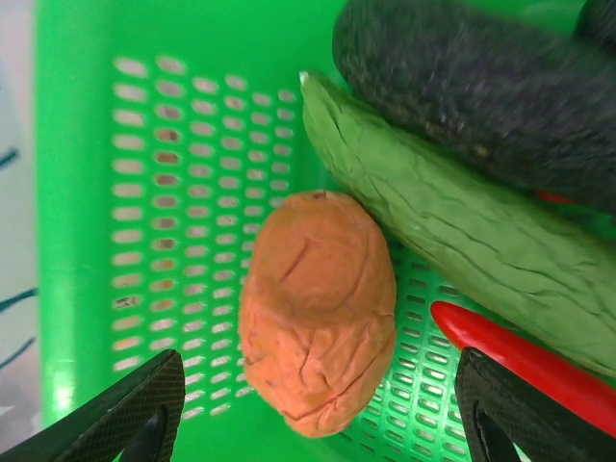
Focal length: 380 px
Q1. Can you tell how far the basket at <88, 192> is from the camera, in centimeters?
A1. It's 10.9 centimeters away.

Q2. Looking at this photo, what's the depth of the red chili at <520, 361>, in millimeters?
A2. I'd say 109 millimeters.

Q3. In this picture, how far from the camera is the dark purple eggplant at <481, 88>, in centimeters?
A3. Roughly 9.4 centimeters from the viewpoint.

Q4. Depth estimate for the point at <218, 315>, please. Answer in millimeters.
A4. It's about 151 millimeters away.

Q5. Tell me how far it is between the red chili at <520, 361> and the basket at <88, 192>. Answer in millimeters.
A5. Around 135 millimeters, point to point.

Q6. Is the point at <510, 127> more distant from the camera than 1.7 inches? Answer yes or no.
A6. yes

